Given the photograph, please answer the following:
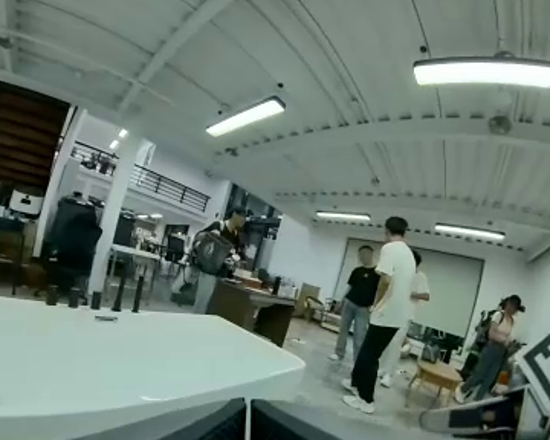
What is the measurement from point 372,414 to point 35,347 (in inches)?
92.38

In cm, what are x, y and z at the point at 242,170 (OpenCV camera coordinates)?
(-66.9, -105.3, 494.0)

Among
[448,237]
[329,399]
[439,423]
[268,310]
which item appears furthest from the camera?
[448,237]

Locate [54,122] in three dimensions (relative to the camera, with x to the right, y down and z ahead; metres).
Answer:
(-3.502, -1.901, 2.909)

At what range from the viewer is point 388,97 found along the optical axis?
7.596ft

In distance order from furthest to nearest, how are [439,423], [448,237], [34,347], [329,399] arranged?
[448,237], [329,399], [34,347], [439,423]

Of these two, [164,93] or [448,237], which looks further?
[448,237]

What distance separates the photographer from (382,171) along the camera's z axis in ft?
12.176

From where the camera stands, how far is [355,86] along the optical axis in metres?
2.308

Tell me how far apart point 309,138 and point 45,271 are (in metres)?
3.932

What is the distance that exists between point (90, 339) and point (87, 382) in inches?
10.87

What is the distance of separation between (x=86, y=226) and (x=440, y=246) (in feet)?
22.704

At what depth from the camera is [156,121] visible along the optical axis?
358.5cm

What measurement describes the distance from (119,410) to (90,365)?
201 mm

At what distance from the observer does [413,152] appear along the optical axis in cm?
302.0

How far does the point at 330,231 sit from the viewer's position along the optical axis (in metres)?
5.652

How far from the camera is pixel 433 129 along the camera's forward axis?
2.285 meters

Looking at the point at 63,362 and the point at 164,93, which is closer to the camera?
the point at 63,362

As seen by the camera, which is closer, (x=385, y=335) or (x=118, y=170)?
(x=385, y=335)

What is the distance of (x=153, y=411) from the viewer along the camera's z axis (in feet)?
1.188

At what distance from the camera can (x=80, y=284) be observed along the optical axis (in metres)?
2.379

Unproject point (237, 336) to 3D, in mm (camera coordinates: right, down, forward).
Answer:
(-190, 606, 1088)

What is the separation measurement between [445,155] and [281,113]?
7.046ft
